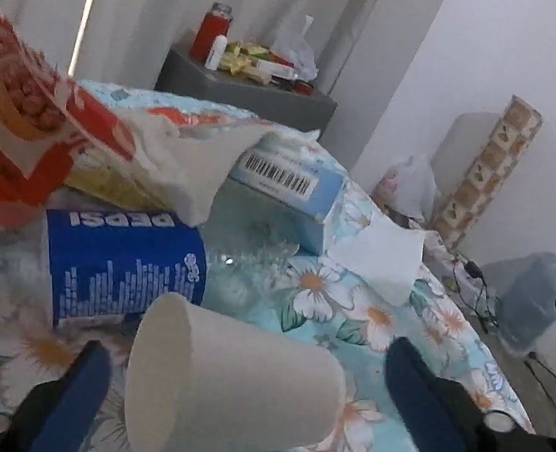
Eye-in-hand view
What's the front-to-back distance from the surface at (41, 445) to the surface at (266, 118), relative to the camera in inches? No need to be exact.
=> Roughly 44 inches.
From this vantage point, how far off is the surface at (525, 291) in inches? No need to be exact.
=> Roughly 51 inches.
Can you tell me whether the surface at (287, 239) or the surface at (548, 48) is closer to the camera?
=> The surface at (287, 239).
